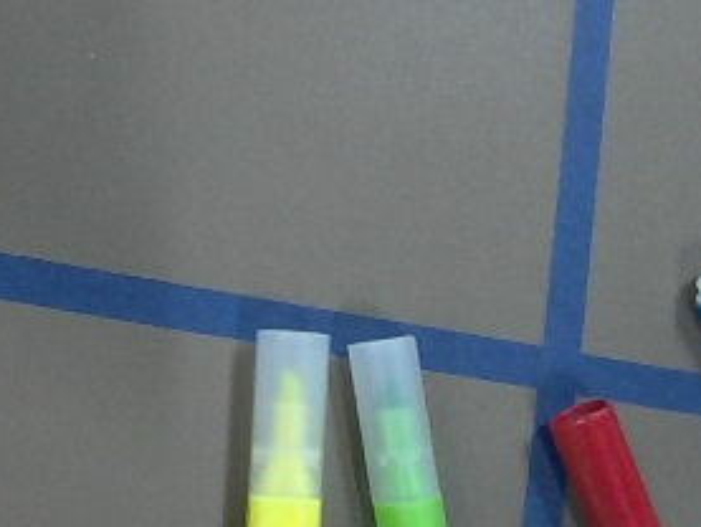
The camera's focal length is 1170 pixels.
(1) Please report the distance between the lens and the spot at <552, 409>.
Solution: 11.0 in
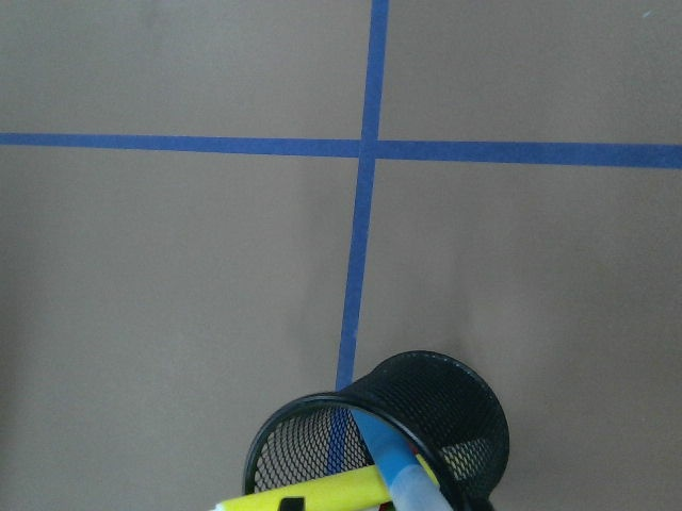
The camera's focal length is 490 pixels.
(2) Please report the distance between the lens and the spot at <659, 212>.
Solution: 8.2 in
